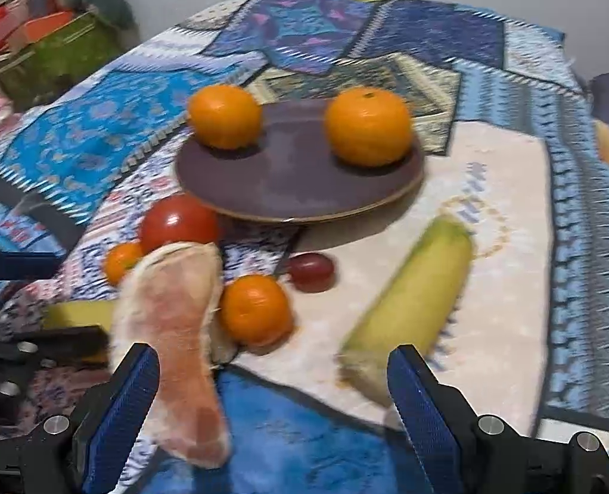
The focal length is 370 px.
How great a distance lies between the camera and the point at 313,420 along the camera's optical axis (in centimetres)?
16.2

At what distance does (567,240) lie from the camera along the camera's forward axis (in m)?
0.21

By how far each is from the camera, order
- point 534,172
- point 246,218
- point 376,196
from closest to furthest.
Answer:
1. point 246,218
2. point 376,196
3. point 534,172

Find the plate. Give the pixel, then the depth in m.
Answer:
[282, 180], 0.270 m

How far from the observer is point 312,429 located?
15.9 centimetres

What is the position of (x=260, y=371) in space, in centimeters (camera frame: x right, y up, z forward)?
(-2.2, -6.3, 18.0)

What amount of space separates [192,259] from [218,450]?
90 millimetres

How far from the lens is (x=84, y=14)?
1.13 m

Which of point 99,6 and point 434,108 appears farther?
point 99,6

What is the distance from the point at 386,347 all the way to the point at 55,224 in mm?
278

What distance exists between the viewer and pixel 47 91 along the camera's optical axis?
3.700 ft

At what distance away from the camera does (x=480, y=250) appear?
22.0 cm

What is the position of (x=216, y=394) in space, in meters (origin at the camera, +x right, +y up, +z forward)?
(-0.043, -0.073, 0.169)

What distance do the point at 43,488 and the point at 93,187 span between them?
0.31 meters

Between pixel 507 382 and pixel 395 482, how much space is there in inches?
3.06

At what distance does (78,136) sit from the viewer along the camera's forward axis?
33.2cm

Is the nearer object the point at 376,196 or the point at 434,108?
the point at 376,196

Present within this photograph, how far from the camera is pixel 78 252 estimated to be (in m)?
0.24
